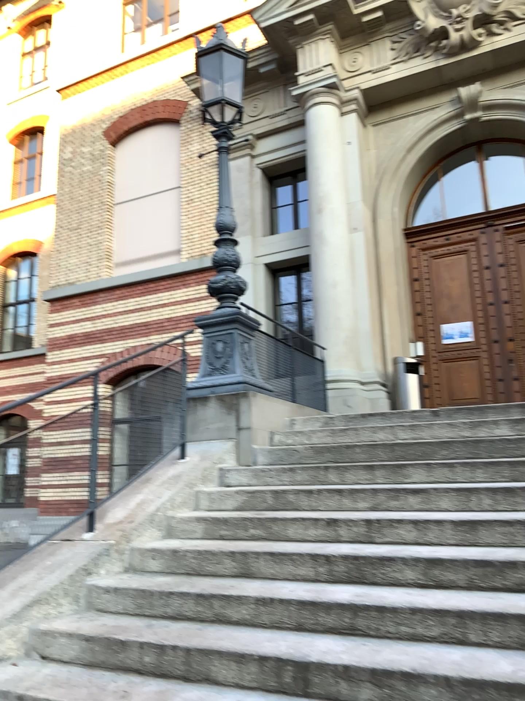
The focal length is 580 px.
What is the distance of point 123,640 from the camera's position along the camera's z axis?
253cm

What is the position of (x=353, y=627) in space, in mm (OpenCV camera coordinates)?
(375, 1165, 2393)

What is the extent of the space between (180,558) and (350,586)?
1.00 metres

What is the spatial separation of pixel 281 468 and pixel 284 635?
5.69 feet

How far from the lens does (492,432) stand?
402cm

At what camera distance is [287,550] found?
306 centimetres

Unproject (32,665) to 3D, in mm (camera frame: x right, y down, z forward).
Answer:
(-991, 1396, 2525)

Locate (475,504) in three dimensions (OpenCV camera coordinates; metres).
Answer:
(1.17, 0.88, 3.17)

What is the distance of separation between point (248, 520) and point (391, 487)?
88 centimetres

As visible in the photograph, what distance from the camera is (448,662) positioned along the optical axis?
2084mm

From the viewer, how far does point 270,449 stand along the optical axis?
455cm

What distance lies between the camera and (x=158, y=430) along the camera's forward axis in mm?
4117

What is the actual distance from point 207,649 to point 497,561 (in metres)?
1.31

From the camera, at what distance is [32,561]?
3.15m

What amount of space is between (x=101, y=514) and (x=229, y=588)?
116cm

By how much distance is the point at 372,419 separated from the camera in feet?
16.4

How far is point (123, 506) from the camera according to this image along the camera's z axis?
372cm
